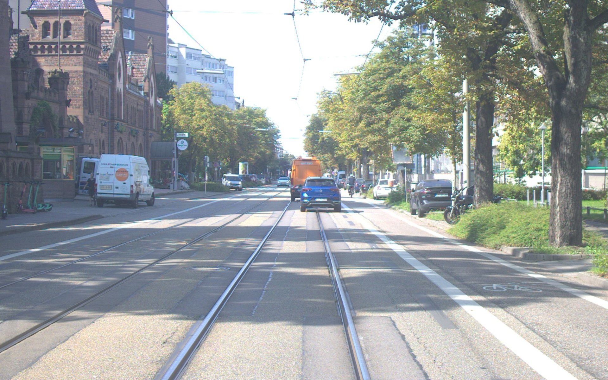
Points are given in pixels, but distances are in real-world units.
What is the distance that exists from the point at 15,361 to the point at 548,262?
1416 cm

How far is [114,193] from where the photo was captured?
2074 inches

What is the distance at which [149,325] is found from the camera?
1083 centimetres

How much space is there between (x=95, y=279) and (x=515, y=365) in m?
8.16

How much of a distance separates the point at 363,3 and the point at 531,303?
61.1 feet

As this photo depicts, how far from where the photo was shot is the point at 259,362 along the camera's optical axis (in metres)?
8.77

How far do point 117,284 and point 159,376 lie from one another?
6.73m

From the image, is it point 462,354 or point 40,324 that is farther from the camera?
point 40,324

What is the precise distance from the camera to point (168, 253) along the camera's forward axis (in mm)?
20809

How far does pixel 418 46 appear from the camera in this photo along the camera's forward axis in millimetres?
61908

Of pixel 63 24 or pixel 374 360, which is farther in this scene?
pixel 63 24

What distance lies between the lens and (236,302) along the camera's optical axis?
13.0 metres

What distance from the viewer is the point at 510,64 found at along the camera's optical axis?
3127cm

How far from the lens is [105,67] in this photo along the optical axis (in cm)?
7374

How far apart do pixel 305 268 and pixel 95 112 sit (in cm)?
5551

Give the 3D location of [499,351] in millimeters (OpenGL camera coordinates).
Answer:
(1748, -1454, -9616)

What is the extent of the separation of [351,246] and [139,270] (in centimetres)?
733

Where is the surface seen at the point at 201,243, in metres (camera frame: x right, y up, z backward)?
(-2.21, -1.26, -23.92)

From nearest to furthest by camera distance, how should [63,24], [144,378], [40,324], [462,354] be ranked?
[144,378], [462,354], [40,324], [63,24]

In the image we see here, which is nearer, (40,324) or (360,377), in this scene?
(360,377)

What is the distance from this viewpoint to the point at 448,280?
1575 centimetres

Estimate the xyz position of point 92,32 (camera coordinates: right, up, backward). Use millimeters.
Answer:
(-13691, 9935, -70793)

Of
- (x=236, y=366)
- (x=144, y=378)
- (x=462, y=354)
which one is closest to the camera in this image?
(x=144, y=378)
